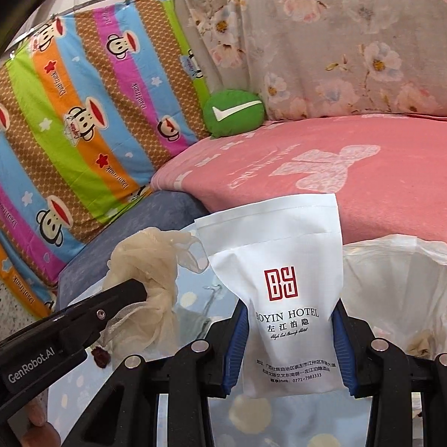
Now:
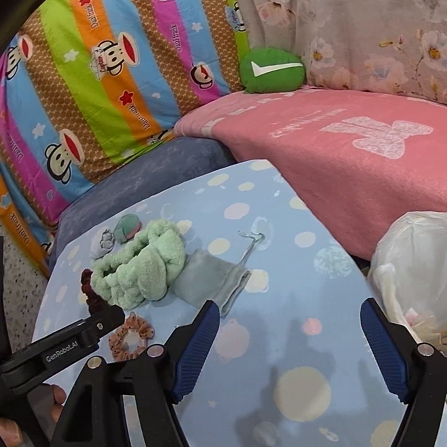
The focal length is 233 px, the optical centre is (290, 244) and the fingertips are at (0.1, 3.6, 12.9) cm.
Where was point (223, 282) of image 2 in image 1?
[189, 330]
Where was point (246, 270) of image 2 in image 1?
[207, 318]
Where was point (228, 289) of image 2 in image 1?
[193, 336]
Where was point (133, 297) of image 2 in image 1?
[128, 345]
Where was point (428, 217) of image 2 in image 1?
[363, 246]
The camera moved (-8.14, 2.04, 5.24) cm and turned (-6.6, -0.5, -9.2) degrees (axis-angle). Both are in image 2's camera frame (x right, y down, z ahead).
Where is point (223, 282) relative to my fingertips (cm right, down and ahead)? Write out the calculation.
In image 1: (189, 330)
Lens distortion: too large to triangulate
Depth ≈ 27.0 cm
Right of the camera ≈ -8.1 cm
Down from the camera ≈ 4.6 cm
Offset = (right, down, depth) − fingertips = (-8.1, 4.6, 27.0) − (0.1, 3.6, 12.9) = (-8.2, 1.0, 14.1) cm
Between the fingers? no
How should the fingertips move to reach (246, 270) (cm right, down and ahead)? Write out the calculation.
In image 1: (207, 318)
Lens distortion: too large to triangulate
Depth ≈ 27.6 cm
Right of the camera = (x − centre x) × depth ÷ focal length = (246 − 290) × 27.6 ÷ 233 = -5.2 cm
Down from the camera = (y − centre y) × depth ÷ focal length = (270 − 244) × 27.6 ÷ 233 = 3.1 cm
Offset = (right, down, depth) − fingertips = (-5.2, 3.1, 27.6) − (0.1, 3.6, 12.9) = (-5.3, -0.5, 14.7) cm
Between the fingers? no
